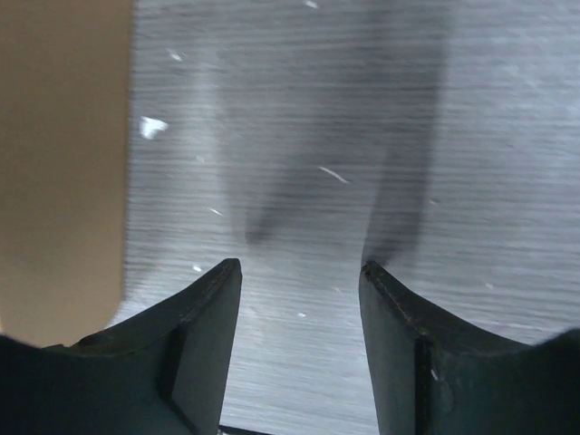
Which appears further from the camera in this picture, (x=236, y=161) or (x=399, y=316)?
(x=236, y=161)

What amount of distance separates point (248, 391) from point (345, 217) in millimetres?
129

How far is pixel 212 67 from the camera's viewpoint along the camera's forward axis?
0.121m

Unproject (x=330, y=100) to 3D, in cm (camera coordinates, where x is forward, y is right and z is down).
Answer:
(11.8, 1.2, -3.5)

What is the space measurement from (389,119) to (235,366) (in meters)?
0.151

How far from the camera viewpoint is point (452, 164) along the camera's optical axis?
119 mm

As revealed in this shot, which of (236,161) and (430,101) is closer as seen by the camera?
(430,101)

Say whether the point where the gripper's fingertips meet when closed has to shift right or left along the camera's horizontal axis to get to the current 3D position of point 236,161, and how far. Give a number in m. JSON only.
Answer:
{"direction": "left", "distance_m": 0.021}

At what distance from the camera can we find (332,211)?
0.139 meters

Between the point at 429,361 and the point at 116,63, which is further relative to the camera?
the point at 116,63

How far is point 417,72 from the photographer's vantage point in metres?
0.108

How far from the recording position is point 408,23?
102mm

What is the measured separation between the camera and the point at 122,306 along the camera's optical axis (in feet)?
0.644

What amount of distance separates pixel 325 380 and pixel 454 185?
120mm

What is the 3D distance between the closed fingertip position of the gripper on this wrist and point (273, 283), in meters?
0.020

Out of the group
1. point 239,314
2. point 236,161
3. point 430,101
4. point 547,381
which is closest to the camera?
point 547,381

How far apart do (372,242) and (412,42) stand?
0.222 feet

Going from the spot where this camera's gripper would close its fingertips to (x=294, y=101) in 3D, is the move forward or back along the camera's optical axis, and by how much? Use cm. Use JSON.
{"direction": "back", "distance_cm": 2.8}

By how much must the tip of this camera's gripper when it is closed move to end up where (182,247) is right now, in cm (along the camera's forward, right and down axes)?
(1.8, -4.8, -0.7)

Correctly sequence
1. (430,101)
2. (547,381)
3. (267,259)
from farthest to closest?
(267,259)
(430,101)
(547,381)

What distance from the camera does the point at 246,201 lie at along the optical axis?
14.6 centimetres

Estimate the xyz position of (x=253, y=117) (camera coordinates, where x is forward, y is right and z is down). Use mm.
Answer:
(127, -12, -32)

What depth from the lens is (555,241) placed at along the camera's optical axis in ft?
0.407

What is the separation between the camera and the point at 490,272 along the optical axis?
13.6 centimetres

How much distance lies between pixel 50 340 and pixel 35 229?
0.052 meters

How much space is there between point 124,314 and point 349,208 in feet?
0.433

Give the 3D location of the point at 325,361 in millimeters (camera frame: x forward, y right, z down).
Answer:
(185, 17, 68)
